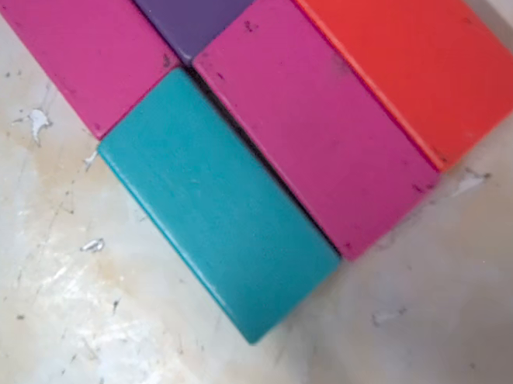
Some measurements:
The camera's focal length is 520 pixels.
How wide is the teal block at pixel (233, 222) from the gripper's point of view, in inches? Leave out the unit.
1.1

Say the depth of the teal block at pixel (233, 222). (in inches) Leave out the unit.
5.0

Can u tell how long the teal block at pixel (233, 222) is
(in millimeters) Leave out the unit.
60

